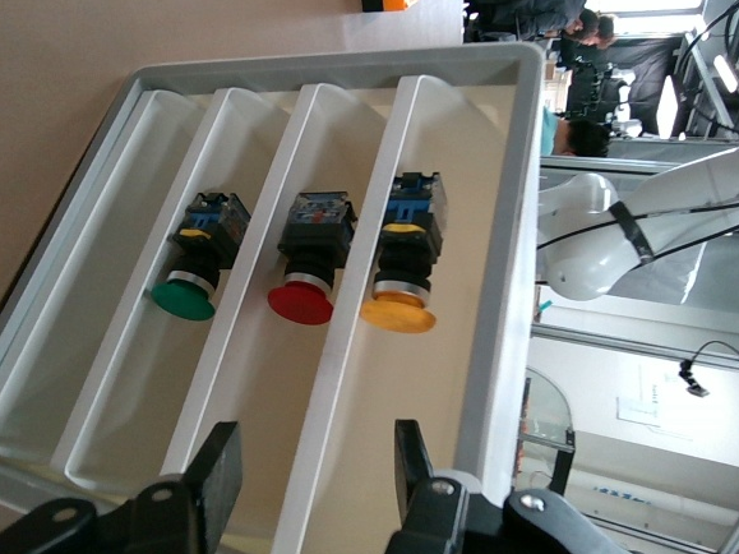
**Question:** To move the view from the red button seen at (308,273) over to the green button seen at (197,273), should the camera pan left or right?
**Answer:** Left

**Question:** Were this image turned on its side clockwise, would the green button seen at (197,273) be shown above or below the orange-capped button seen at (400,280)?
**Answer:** Above

